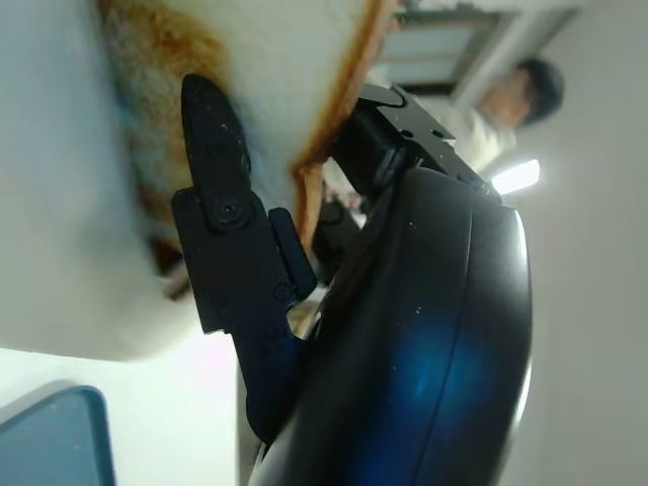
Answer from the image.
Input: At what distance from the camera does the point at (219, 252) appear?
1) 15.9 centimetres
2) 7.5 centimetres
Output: 2)
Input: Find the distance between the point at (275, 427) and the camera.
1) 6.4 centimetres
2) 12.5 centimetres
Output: 1)
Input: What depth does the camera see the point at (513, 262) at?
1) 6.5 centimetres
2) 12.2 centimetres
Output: 1)
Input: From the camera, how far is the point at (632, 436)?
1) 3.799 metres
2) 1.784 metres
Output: 2)
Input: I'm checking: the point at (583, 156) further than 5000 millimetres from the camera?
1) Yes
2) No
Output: 2)
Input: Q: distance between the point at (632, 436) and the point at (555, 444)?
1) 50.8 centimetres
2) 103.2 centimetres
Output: 1)
